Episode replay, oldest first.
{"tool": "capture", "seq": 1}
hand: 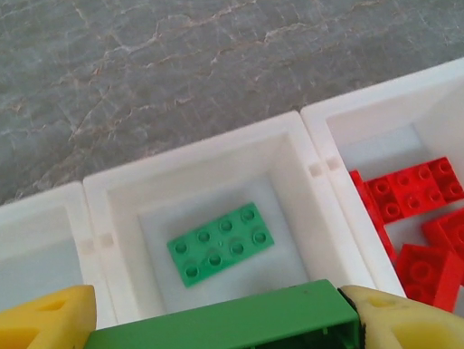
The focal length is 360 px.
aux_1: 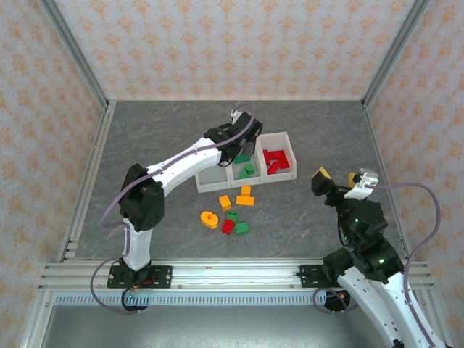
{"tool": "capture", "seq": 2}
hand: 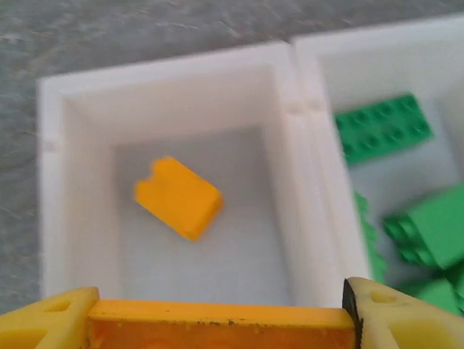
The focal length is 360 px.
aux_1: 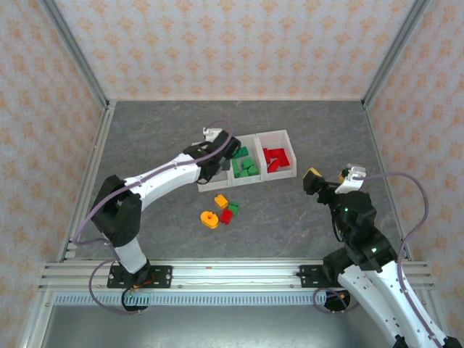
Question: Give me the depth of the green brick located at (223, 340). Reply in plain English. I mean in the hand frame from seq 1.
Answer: Relative to the camera, the green brick located at (223, 340) sits at a depth of 0.073m.

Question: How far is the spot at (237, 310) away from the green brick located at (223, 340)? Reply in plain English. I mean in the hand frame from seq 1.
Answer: The distance from the spot at (237, 310) to the green brick located at (223, 340) is 0.009m.

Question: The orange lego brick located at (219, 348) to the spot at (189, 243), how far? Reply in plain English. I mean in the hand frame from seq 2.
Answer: Measured point to point, the orange lego brick located at (219, 348) and the spot at (189, 243) are 0.148m apart.

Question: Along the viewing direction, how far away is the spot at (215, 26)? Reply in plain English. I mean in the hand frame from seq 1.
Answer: The distance between the lens and the spot at (215, 26) is 0.300m.

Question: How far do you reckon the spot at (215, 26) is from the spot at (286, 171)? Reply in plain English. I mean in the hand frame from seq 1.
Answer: The actual distance between the spot at (215, 26) and the spot at (286, 171) is close to 0.157m.

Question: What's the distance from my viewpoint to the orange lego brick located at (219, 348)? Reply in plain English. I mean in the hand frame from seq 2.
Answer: Relative to the camera, the orange lego brick located at (219, 348) sits at a depth of 0.074m.

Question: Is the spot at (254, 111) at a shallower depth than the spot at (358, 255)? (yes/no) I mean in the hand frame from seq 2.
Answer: No

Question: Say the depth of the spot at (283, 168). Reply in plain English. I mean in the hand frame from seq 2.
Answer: The range from the camera to the spot at (283, 168) is 0.178m.

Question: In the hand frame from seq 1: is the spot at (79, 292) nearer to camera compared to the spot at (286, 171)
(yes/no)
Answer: Yes

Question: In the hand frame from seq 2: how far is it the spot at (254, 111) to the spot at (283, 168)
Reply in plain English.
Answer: The vector from the spot at (254, 111) to the spot at (283, 168) has a length of 0.048m.

